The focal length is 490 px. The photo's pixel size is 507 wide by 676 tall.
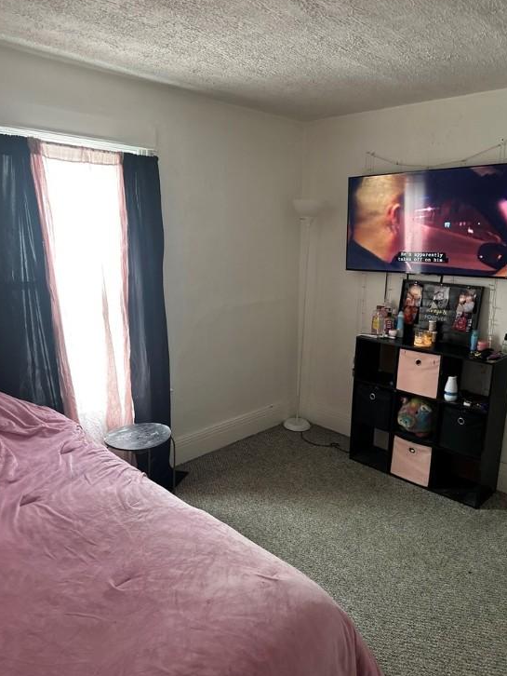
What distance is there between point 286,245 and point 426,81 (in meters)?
1.55

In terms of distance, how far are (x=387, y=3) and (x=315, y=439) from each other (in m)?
2.92

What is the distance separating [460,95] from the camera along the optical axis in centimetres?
302

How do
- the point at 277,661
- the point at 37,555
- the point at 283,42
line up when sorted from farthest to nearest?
the point at 283,42, the point at 37,555, the point at 277,661

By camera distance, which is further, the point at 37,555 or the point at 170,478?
the point at 170,478

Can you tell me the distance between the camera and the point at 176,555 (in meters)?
1.55

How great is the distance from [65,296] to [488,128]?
106 inches

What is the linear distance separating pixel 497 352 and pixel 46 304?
2628 mm

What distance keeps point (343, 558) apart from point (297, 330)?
6.79ft

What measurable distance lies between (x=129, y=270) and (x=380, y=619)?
221cm

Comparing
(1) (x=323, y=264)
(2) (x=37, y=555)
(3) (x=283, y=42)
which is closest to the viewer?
(2) (x=37, y=555)

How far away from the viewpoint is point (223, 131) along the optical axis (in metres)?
3.35

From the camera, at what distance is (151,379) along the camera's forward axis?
3063 millimetres

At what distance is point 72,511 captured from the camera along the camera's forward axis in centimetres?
179

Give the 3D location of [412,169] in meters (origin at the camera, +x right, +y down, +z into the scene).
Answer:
(1.09, -1.15, 3.32)

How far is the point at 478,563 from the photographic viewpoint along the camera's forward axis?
244 cm

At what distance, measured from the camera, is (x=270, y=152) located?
12.0 feet

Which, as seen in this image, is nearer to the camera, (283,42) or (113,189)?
(283,42)

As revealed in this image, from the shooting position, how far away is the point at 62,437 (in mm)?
2290

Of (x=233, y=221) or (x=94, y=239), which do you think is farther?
(x=233, y=221)

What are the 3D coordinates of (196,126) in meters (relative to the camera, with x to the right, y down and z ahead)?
(-0.37, -1.38, 3.20)

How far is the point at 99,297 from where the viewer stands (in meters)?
2.82

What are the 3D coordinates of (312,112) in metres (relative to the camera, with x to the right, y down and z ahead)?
(0.42, -1.63, 3.51)
